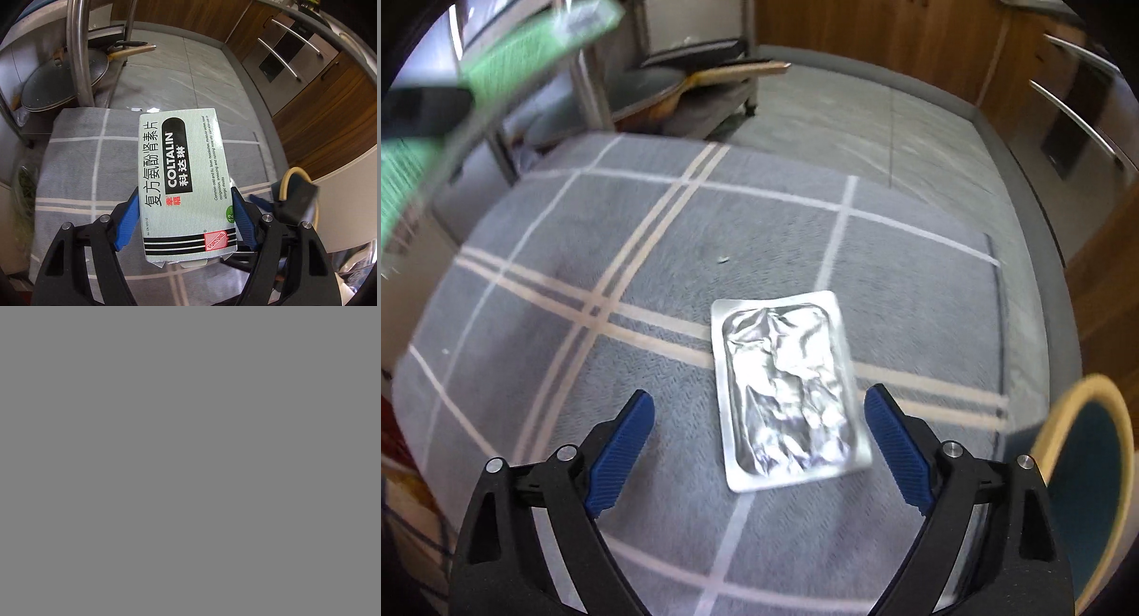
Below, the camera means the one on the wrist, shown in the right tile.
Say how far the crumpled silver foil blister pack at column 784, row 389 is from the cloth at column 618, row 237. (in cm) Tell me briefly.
They're about 15.3 centimeters apart.
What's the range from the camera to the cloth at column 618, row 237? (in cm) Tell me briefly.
I'd say 18.6 centimeters.
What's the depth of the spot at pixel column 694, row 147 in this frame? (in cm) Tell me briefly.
The spot at pixel column 694, row 147 sits about 23.7 centimeters away.
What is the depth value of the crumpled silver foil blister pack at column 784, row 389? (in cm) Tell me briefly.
Close to 14.1 centimeters.
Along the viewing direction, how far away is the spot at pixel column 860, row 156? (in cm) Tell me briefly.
Its depth is about 63.3 centimeters.
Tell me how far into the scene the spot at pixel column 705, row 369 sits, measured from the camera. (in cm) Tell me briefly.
About 14.5 centimeters.
